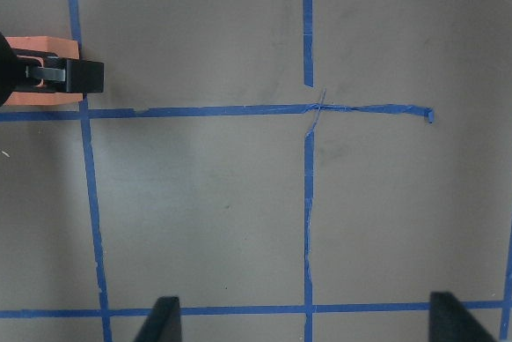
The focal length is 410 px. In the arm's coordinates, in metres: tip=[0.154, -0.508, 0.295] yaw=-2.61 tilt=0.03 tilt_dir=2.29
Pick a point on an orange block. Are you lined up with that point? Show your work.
Orange block: pixel (65, 48)
Going straight down, the gripper lands at: (283, 173)
Gap right in the picture ~ -0.214 m
Gap up in the picture ~ 0.137 m
Picture right, in the arm's axes = (cos(yaw), sin(yaw)) = (cos(-2.61), sin(-2.61)) = (-0.862, -0.507)
Picture up, in the arm's axes = (-sin(yaw), cos(yaw)) = (0.507, -0.862)
Move = gap right * picture right + gap up * picture up = -0.214 * (-0.862, -0.507) + 0.137 * (0.507, -0.862) = (0.254, -0.010) m
New position = tip + move = (0.154, -0.508) + (0.254, -0.010) = (0.408, -0.518) m
Distance to move = sqrt(0.254**2 + (-0.010)**2) = 0.254 m
Lined up (within 0.02 m)? 0.254 >= 0.02, so no
